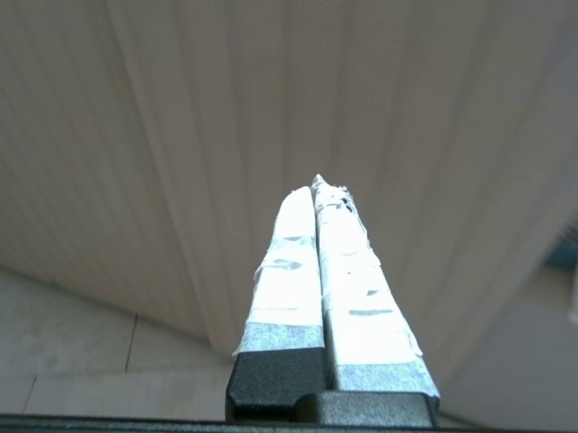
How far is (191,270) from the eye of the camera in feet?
2.087

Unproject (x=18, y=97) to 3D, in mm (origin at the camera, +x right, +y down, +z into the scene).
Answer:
(-347, -152, 485)

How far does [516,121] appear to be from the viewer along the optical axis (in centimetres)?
30.7

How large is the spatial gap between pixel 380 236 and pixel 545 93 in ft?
0.697

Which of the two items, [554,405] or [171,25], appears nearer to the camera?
[171,25]

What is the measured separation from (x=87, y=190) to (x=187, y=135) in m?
0.250

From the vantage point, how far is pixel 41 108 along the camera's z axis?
48.5cm

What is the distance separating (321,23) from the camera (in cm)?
30.5

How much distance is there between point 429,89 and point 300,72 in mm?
109

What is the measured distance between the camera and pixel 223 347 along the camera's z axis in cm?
82.8

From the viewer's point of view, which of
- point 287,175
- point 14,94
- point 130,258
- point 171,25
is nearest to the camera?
point 171,25

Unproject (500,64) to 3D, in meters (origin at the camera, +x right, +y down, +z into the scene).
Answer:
(0.154, -0.111, 0.282)

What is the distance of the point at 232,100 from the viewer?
380 mm

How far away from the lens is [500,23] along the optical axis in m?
0.266

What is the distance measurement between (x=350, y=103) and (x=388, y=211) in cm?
13.0

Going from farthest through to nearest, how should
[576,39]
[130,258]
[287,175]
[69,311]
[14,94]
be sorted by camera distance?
[69,311], [130,258], [14,94], [287,175], [576,39]

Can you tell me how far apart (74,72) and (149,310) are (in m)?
0.542

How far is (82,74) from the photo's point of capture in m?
0.424

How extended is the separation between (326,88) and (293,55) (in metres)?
0.039

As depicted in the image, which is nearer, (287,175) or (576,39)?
(576,39)

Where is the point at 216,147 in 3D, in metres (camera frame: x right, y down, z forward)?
(-0.082, -0.077, 0.430)

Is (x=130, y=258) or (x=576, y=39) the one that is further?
(x=130, y=258)

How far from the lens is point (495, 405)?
0.656 m
